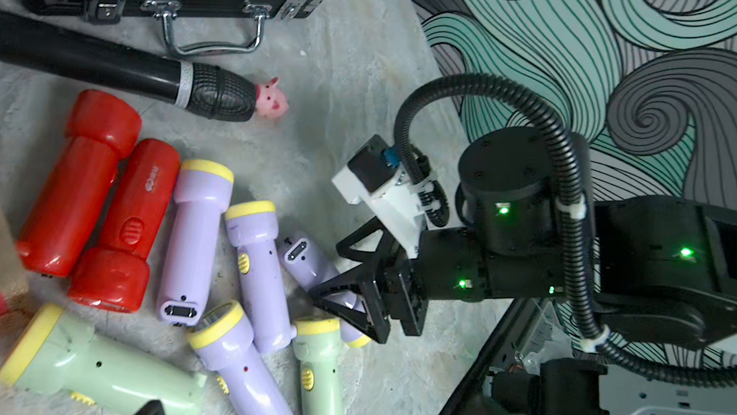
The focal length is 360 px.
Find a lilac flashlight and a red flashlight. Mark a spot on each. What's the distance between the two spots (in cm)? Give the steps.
Lilac flashlight: pixel (202, 194), depth ~ 28.7 cm
Red flashlight: pixel (110, 274), depth ~ 23.8 cm
Difference across the image ~ 6.9 cm
Depth difference = 28.7 - 23.8 = 4.9 cm
Straight-line distance = sqrt(difference across the image**2 + depth difference**2) = sqrt(6.9**2 + 4.9**2) = 8.5 cm
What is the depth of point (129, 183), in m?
0.263
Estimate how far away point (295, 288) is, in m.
0.361
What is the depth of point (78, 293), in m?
0.234
